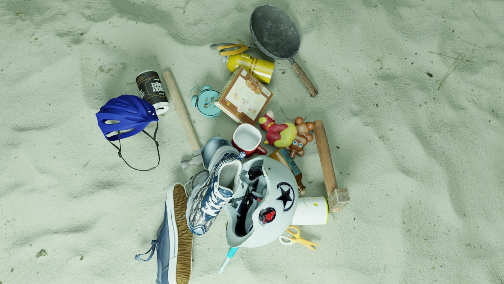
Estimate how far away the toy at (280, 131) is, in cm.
112.7
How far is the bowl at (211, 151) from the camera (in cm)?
109.0
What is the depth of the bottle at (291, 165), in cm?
111.2
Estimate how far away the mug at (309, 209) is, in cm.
108.3
